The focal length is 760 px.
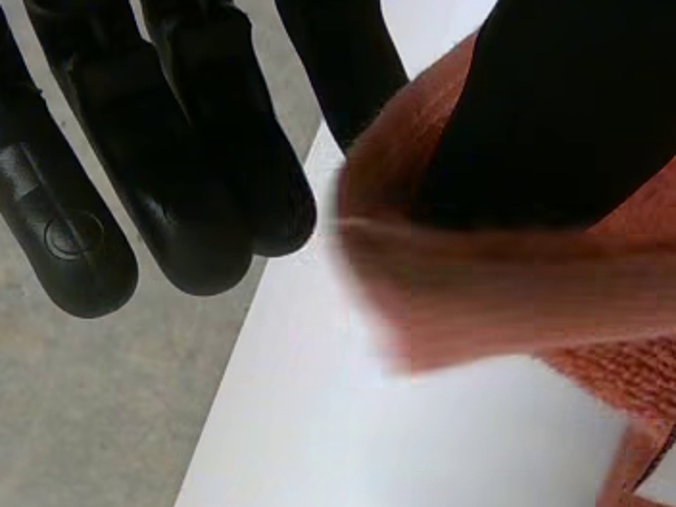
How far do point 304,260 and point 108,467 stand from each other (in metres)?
0.216

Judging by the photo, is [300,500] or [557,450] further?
[300,500]

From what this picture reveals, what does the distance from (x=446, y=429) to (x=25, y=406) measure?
0.352 m

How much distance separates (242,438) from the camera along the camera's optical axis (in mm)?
490

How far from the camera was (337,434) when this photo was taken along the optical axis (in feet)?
1.220

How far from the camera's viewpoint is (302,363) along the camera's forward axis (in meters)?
0.450

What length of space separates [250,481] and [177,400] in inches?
5.67

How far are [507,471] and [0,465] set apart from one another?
401 mm

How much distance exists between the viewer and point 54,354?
531 mm

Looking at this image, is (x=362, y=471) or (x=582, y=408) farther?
(x=362, y=471)

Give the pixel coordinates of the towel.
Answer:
(636, 298)

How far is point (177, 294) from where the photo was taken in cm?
57.2

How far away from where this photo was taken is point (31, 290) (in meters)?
0.527

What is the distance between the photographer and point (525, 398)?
10.36 inches

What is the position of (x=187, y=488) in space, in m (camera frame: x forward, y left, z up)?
(0.553, 0.114, -0.178)

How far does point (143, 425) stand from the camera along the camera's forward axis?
55.7 centimetres

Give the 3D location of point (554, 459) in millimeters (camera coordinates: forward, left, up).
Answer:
(240, -68, -66)
